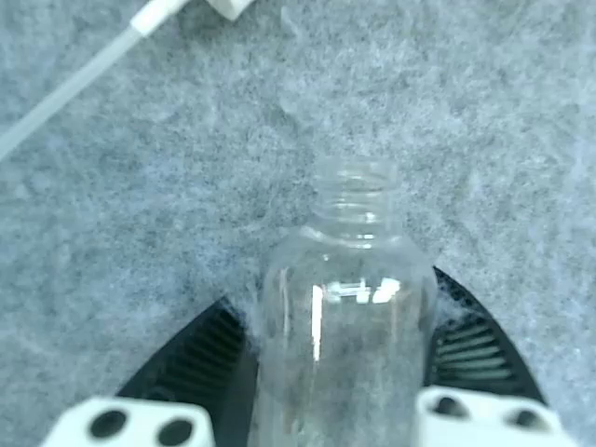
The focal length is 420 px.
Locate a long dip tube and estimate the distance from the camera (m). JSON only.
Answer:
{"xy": [75, 86], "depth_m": 0.093}

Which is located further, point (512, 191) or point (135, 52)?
point (512, 191)

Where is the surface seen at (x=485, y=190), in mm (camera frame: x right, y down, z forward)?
(51, -9, 116)

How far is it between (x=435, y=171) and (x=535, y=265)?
4.4 centimetres

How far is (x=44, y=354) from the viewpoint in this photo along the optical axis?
10.7cm

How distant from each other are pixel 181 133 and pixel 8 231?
4.6 cm

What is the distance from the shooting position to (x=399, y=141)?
10.8cm

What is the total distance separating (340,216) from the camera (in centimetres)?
10.7

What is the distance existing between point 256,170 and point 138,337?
53 mm

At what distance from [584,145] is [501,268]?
0.041m

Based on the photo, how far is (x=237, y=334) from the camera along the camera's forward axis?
0.105 metres

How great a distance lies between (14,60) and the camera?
90 mm

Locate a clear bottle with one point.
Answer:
(340,318)

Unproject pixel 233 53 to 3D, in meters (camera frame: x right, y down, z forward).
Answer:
(-0.015, -0.039, 0.097)

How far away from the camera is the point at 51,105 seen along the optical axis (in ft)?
0.307

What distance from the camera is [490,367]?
0.085 metres

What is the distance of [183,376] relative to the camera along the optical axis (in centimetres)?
8.9
